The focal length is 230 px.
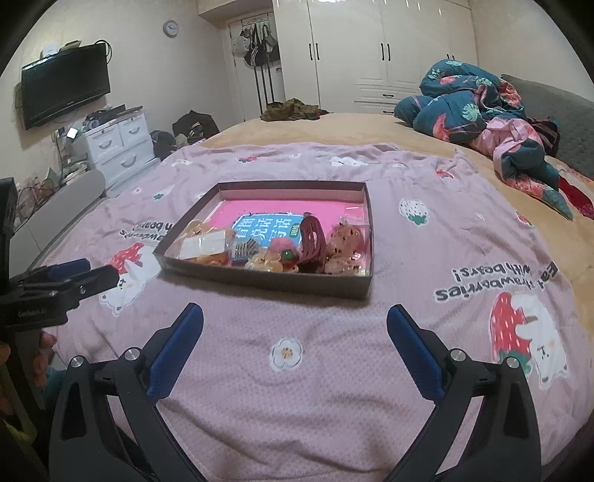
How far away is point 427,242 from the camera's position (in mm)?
295

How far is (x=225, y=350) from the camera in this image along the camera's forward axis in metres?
0.21

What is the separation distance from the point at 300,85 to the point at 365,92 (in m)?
0.75

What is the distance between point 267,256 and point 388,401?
0.693 feet

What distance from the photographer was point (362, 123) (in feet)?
3.68

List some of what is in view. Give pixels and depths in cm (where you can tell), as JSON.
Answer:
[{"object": "bundled blue floral quilt", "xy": [479, 110]}, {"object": "clear packet", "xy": [202, 244]}, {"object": "wall TV", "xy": [64, 87]}, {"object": "shallow dark cardboard box", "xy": [267, 280], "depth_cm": 26.0}]

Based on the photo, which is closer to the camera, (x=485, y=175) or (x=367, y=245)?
(x=367, y=245)

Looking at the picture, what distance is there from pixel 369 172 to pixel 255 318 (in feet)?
1.39

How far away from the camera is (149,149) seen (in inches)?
54.17

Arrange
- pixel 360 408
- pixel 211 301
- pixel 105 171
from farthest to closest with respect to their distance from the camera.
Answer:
pixel 105 171 > pixel 211 301 > pixel 360 408

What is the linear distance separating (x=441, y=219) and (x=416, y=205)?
0.06 m

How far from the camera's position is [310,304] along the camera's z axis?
250 mm

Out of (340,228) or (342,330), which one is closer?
(342,330)

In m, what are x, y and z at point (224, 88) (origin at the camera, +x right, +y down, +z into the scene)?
(-1.045, -2.301, 2.702)

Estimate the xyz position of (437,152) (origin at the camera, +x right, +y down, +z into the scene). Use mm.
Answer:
(521, -332, 670)

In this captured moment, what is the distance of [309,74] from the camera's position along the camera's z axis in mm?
2088

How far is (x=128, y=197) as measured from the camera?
0.55 meters

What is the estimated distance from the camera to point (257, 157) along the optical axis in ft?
2.19
